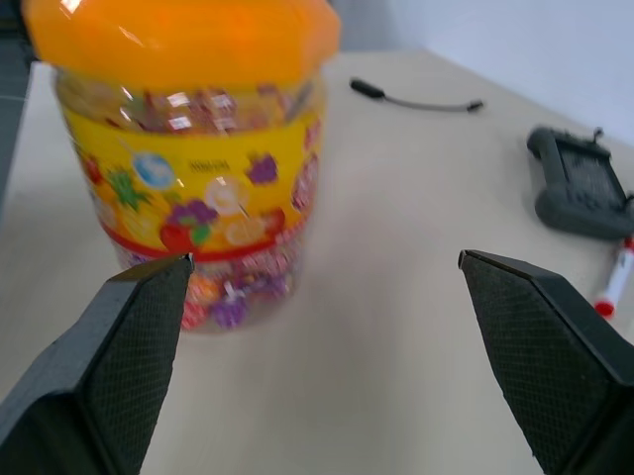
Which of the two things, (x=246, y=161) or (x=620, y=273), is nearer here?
(x=246, y=161)

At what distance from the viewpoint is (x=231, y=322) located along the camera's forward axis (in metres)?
0.248

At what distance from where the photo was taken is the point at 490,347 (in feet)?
0.288

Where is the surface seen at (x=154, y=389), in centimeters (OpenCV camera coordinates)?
(-3.0, 2.9, 7.5)

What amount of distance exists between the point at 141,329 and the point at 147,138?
10.6 cm

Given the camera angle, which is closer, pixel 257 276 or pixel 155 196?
pixel 155 196

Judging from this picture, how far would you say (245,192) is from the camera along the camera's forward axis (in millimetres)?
181

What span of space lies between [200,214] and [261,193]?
0.097 feet

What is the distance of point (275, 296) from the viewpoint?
9.98 inches

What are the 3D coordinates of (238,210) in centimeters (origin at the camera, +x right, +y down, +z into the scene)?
(-3.4, -1.3, 18.6)

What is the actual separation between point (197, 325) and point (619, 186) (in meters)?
0.462

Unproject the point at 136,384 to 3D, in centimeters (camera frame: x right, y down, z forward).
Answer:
(-3.0, 2.6, 6.7)

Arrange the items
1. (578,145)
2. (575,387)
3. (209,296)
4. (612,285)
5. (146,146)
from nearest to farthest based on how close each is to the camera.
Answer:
(575,387)
(146,146)
(209,296)
(612,285)
(578,145)

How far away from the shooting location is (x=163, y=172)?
165mm

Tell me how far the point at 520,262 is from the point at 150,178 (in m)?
0.144

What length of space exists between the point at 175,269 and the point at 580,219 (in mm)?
422

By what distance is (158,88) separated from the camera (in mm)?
138

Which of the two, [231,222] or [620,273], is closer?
[231,222]

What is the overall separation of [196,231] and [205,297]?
5.8cm

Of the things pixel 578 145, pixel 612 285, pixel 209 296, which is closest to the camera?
pixel 209 296

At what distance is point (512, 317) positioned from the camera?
3.11 inches

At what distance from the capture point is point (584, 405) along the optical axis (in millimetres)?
59

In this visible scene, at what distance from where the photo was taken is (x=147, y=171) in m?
0.165
